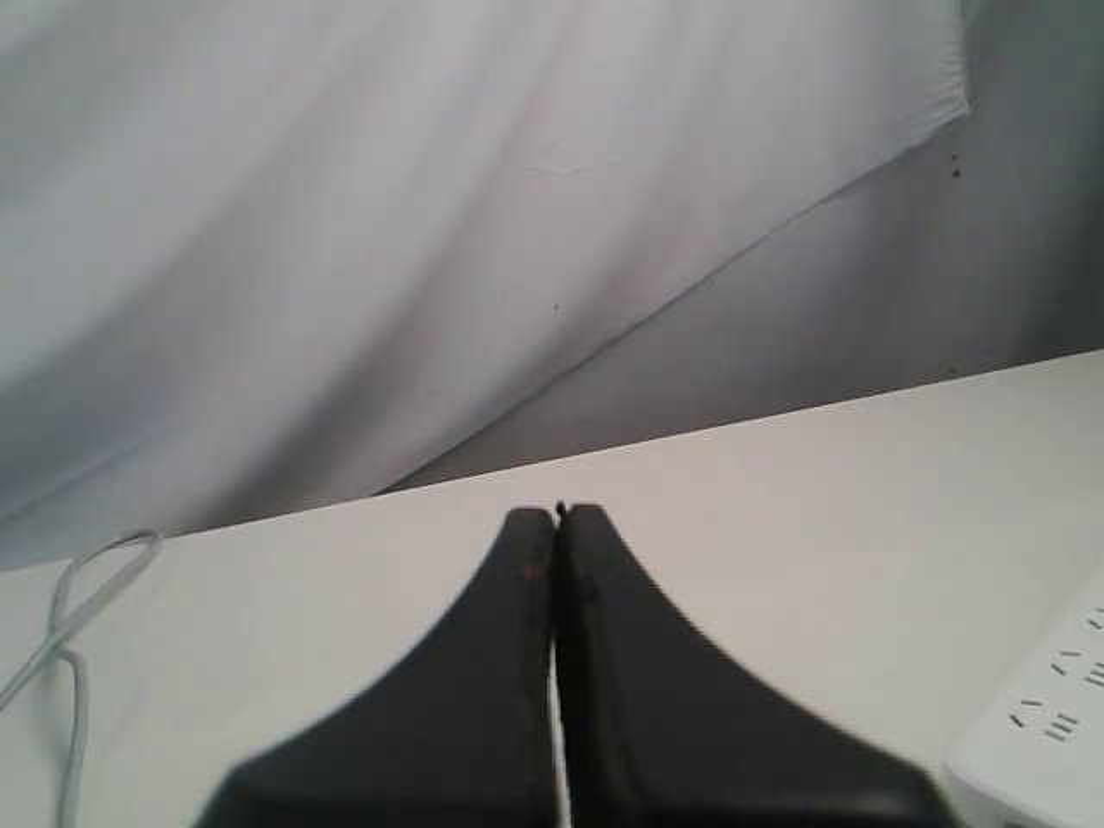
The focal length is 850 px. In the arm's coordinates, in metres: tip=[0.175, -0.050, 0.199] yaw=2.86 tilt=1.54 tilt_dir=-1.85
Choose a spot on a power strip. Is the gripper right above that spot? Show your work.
Power strip: at (1044, 744)
Where the gripper would land: below the image
Error right in the image: about 0.175 m
Error up in the image: about 0.163 m
Image right, in the arm's axes = (cos(yaw), sin(yaw)) = (cos(2.86), sin(2.86)) = (-0.961, 0.278)
Image up, in the arm's axes = (-sin(yaw), cos(yaw)) = (-0.278, -0.961)
Move = error right * image right + error up * image up = 0.175 * (-0.961, 0.278) + 0.163 * (-0.278, -0.961) = (-0.213, -0.108) m
Goal = tip + move = (0.175, -0.050) + (-0.213, -0.108) = (-0.038, -0.158) m
Length of the move = sqrt((-0.213)^2 + (-0.108)^2) = 0.239 m
Lined up (within 0.02 m)? 0.239 >= 0.02, so no
